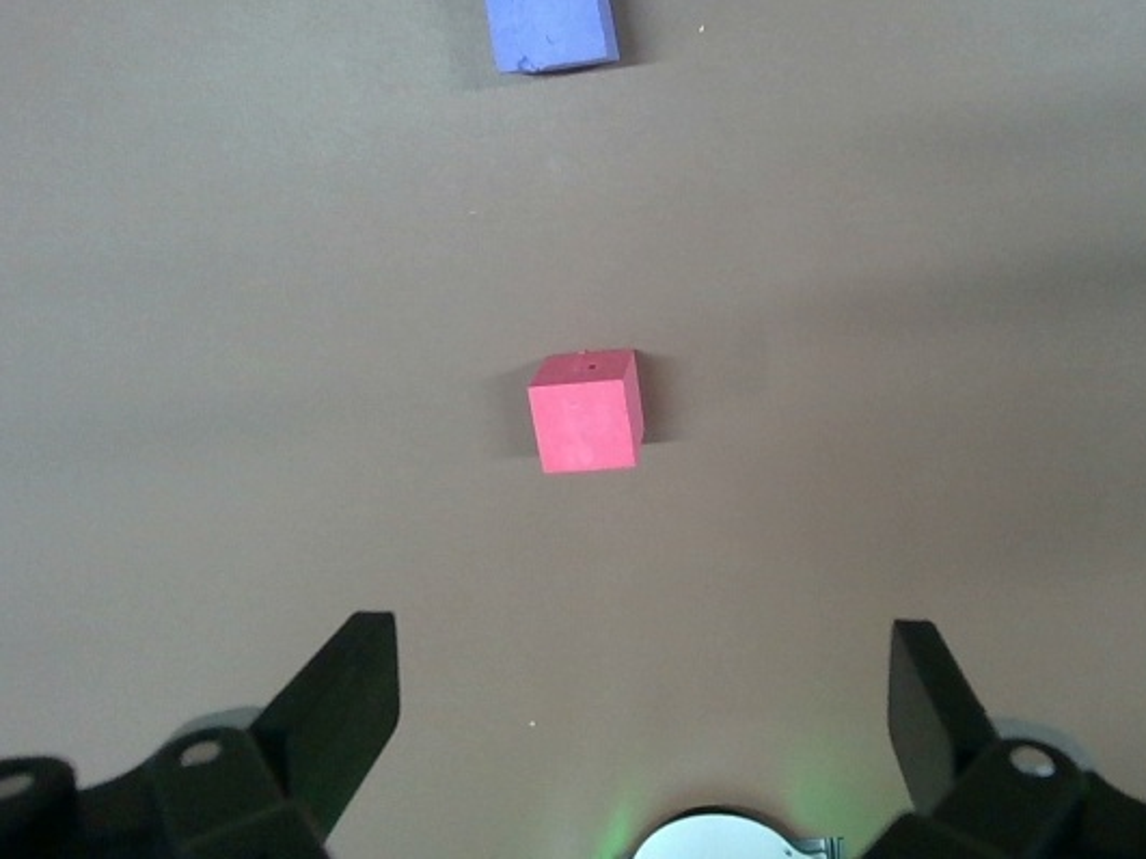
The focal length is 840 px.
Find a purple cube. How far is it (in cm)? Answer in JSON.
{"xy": [547, 5], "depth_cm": 44.5}
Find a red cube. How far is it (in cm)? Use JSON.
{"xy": [588, 415], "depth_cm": 51.8}
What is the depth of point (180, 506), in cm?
61.0
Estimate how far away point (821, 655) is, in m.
0.632
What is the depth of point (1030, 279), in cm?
54.0
